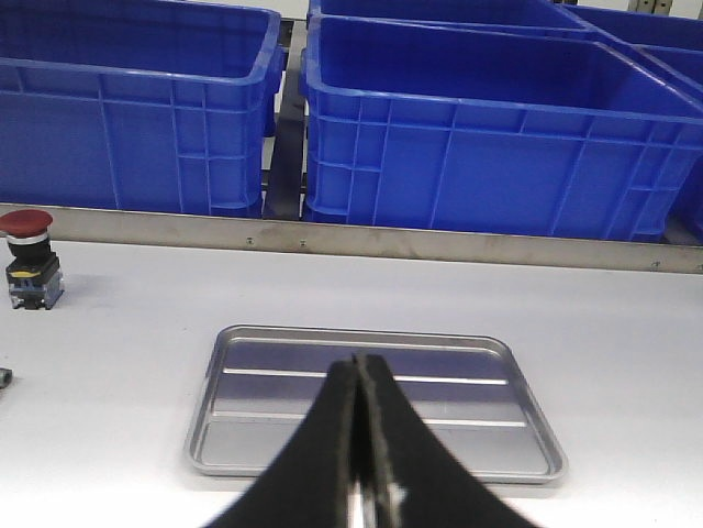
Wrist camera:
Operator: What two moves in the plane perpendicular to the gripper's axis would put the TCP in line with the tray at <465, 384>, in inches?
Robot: Go 3.3 in right and 6.5 in down.
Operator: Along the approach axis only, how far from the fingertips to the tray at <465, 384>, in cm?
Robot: That'd be 25.1 cm.
